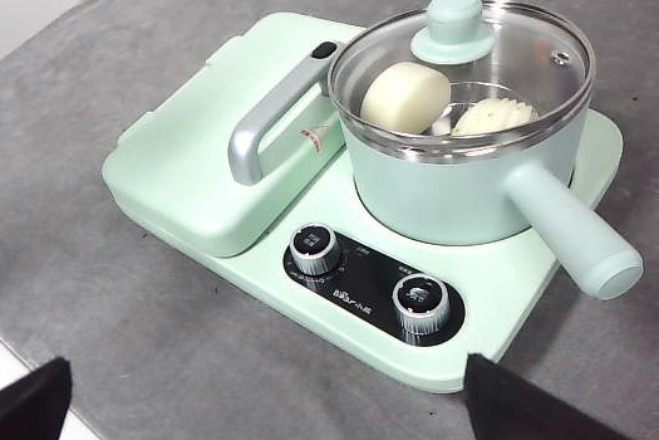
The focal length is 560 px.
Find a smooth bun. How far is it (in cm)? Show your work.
Position in the image: (404, 94)
Edges: (373, 82), (440, 115)
Apparent span = √((440 - 373)² + (115 - 82)²) = 75 px
Actual span ≈ 5.5 cm
Distance from the camera = focal length × actual span / apparent span = 560 × 5.5 / 75 = 41.1 cm
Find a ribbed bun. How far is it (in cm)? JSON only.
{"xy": [492, 118], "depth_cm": 35.9}
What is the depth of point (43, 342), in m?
0.493
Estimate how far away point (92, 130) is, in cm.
67.2
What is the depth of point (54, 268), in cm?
54.5
